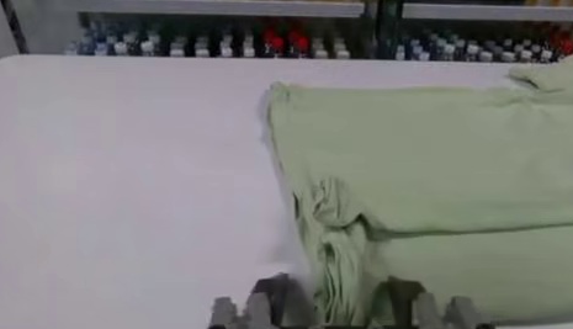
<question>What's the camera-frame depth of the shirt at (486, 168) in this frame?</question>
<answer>34.7 cm</answer>
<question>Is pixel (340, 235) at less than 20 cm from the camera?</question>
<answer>no</answer>
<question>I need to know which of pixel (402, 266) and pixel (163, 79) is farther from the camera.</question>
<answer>pixel (163, 79)</answer>
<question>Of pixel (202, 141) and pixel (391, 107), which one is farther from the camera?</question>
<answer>pixel (391, 107)</answer>
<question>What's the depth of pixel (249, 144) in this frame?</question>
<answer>37.1 cm</answer>
